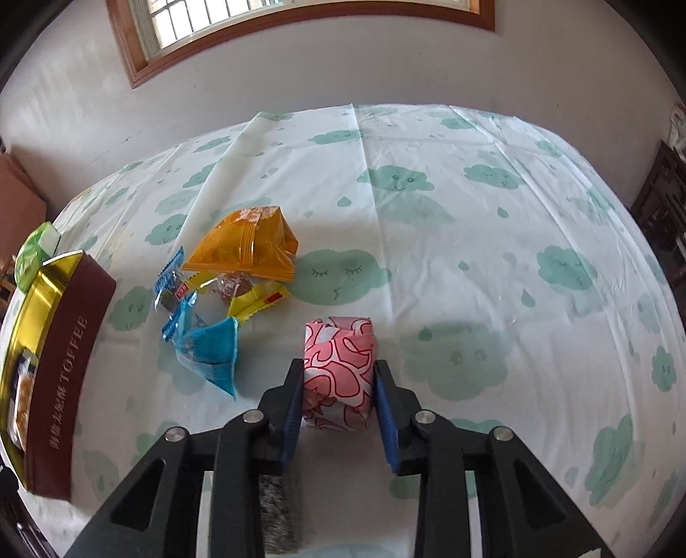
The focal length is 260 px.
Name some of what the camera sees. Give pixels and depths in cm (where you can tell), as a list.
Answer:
- pink packet (339, 365): 10.5 cm
- cloud-print tablecloth (472, 215): 18.3 cm
- dark speckled packet (279, 515)
- blue wrappers (210, 348): 11.8 cm
- orange pouch (245, 249): 14.3 cm

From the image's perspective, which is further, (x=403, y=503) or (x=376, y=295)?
(x=376, y=295)

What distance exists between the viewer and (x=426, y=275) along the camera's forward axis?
0.513 ft

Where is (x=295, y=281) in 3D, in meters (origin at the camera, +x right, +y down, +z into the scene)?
(-0.027, -0.009, 0.165)

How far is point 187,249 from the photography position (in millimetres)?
194

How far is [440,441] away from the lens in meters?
0.064

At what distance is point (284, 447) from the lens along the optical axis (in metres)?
0.069

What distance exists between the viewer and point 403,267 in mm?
162

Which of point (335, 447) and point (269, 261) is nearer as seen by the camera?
point (335, 447)

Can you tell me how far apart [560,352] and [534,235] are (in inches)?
3.97

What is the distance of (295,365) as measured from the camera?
10.8cm

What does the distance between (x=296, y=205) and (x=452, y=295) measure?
0.141 metres

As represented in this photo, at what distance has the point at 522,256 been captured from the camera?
6.15 inches

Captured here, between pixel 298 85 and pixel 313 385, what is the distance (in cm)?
108.5

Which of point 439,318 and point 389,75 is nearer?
point 439,318

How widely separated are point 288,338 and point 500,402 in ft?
0.398

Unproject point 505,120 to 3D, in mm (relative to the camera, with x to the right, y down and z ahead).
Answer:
(290, -305, 310)

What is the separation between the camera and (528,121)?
73.4 centimetres
